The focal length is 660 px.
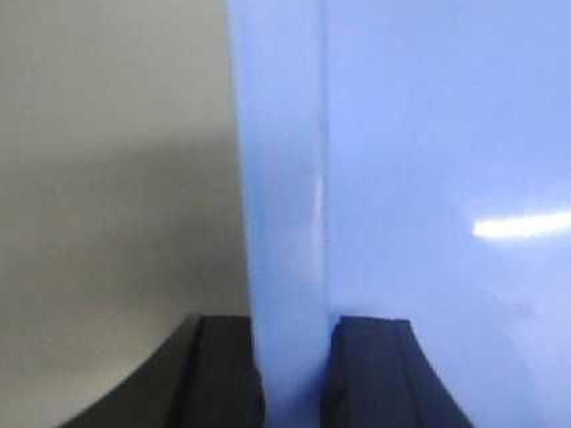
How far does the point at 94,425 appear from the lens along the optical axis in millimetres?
77

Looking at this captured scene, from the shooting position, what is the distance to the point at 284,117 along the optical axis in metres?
0.096

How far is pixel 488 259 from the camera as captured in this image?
16.1 cm

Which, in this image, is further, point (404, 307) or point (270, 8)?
point (404, 307)

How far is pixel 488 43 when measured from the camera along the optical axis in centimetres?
15.5

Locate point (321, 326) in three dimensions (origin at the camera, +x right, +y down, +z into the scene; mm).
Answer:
(6, 18, 104)

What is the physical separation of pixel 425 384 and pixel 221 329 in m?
0.033

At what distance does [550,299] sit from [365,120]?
0.210ft

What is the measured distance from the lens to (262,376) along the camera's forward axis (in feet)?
0.329

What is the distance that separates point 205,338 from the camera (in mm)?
103

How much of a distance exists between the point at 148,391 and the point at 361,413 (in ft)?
0.090

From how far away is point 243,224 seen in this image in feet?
1.176

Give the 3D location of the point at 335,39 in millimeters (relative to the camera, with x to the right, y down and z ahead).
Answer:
(13, -45, 171)

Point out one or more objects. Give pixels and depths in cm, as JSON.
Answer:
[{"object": "shallow light-blue glossy plastic tray", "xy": [512, 128], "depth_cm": 15.7}]

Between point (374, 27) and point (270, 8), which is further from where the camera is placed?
point (374, 27)

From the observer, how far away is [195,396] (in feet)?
0.294

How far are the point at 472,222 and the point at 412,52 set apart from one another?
0.044 meters
